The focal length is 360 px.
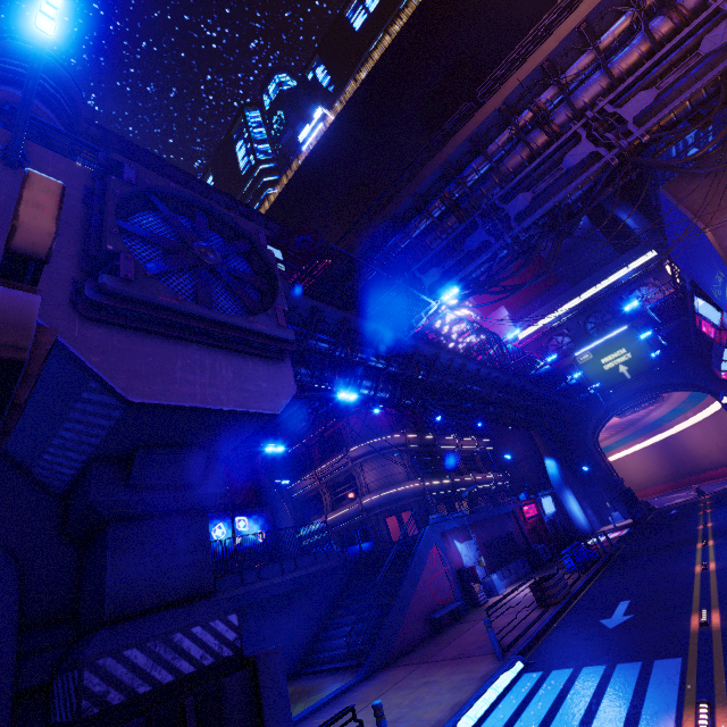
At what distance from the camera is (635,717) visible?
673 cm

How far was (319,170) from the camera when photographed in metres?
72.2

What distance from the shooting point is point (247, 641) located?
17672mm

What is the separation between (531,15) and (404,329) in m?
69.6

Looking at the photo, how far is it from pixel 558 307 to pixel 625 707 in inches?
1920

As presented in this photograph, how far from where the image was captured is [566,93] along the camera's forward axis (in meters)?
15.0

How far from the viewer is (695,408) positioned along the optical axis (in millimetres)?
49156

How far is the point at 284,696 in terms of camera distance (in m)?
7.41

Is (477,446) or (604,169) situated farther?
(477,446)

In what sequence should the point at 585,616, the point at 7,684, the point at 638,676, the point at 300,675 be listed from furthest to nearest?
the point at 300,675
the point at 585,616
the point at 638,676
the point at 7,684

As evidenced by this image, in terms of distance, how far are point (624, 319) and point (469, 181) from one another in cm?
3999

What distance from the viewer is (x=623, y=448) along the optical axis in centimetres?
6838

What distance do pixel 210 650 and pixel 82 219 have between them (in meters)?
9.38

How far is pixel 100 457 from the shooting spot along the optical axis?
791cm

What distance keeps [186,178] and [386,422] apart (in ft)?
116

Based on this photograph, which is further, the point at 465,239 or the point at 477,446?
the point at 477,446

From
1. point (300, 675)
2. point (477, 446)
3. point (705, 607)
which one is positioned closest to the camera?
point (705, 607)

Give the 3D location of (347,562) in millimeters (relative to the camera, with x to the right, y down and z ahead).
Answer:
(-1088, 13171, 24016)

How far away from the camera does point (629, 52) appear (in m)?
14.4

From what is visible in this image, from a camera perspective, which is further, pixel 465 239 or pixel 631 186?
pixel 631 186

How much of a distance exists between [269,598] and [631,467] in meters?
73.8

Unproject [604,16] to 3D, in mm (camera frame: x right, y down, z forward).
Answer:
(9261, -13313, 13945)

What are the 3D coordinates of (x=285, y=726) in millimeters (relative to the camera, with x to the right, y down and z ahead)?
(-1531, 7141, 7152)
